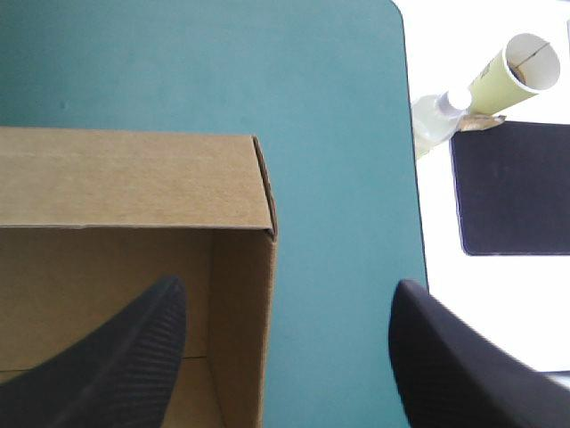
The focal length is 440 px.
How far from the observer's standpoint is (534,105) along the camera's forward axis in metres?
0.587

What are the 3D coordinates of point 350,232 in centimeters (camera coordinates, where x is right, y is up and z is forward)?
(5.9, -3.5, 39.1)

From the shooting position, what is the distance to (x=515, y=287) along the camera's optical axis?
1.702ft

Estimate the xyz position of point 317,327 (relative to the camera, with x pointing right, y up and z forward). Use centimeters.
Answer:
(2.8, -11.1, 36.5)

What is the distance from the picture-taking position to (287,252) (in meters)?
0.376

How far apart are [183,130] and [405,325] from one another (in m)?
0.313

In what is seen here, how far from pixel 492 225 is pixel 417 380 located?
1.591 ft

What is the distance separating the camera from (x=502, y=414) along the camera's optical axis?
0.212ft

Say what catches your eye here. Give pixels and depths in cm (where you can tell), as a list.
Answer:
- pale yellow tube (521, 69): 54.6 cm
- clear bottle (434, 119)
- black mat (511, 187): 55.1 cm

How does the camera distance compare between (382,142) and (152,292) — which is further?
(382,142)

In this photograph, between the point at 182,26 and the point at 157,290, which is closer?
the point at 157,290

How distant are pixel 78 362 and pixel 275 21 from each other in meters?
0.405

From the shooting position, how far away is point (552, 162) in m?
0.570

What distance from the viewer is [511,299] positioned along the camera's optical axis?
0.515 metres

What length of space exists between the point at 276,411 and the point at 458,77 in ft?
1.491

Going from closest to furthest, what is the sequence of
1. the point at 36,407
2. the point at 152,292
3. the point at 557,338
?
1. the point at 36,407
2. the point at 152,292
3. the point at 557,338

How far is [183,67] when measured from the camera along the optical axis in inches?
15.67

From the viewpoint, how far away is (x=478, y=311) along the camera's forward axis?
50.3cm
